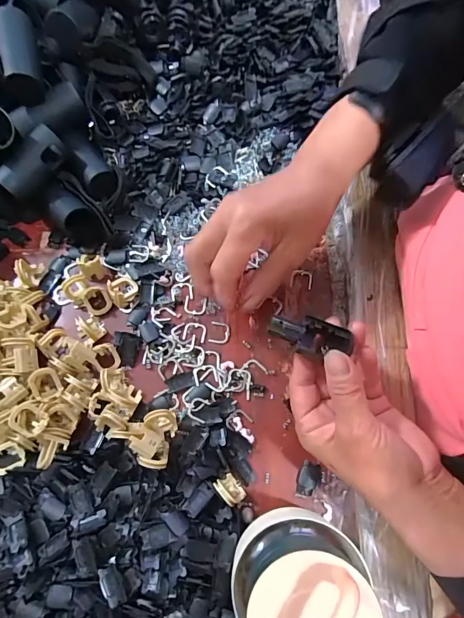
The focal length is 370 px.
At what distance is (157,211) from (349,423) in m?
0.247

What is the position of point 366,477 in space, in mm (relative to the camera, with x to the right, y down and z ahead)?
(79, 100, 208)

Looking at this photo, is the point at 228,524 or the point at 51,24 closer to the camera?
the point at 228,524

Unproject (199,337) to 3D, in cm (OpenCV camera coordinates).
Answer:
(-2.8, 2.7, 31.6)

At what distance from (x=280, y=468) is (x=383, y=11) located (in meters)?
0.323

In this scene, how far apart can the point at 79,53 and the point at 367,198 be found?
28.6 centimetres

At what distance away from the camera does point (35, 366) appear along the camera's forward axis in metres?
0.281

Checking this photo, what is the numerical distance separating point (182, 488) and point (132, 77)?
0.388m

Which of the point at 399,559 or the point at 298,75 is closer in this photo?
the point at 399,559

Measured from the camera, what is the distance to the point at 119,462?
254 millimetres

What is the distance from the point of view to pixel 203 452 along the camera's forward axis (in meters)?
0.269

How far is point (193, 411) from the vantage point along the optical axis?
0.943ft

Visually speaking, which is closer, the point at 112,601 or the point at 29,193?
the point at 112,601

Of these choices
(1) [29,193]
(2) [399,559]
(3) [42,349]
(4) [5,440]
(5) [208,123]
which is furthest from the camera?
(5) [208,123]

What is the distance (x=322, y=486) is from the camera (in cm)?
26.7

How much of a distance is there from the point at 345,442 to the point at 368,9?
0.442 meters

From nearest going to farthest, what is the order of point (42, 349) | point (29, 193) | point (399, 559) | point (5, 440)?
point (399, 559), point (5, 440), point (42, 349), point (29, 193)

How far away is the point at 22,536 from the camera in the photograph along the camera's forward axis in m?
0.226

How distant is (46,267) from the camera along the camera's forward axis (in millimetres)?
347

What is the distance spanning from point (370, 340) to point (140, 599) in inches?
9.63

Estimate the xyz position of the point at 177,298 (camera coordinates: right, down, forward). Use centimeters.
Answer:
(-4.9, -0.6, 33.0)

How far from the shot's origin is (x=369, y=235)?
33.2 centimetres

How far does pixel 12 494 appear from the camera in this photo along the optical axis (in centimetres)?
24.4
